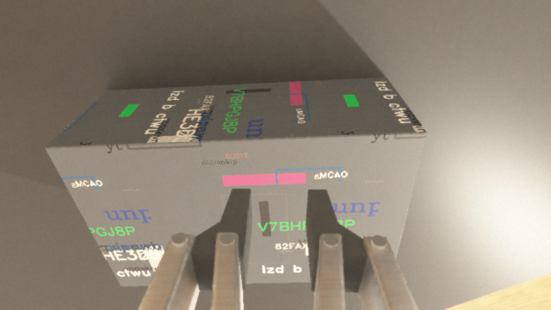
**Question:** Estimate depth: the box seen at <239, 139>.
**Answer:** ~8.1 inches

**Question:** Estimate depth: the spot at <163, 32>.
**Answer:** ~10.2 inches

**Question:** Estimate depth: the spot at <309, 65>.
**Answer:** ~10.8 inches

